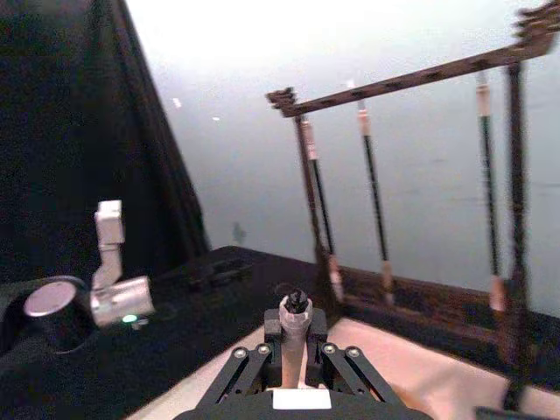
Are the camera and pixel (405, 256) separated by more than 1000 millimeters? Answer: No.
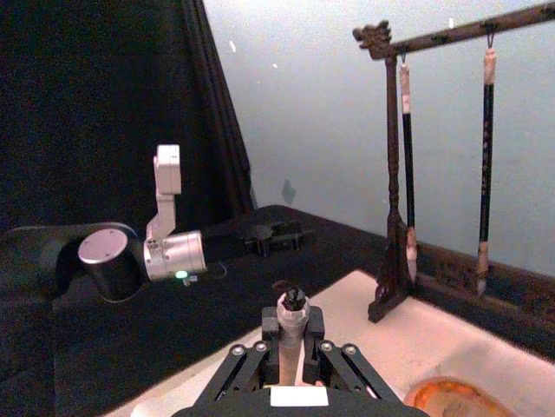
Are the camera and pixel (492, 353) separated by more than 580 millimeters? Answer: No.
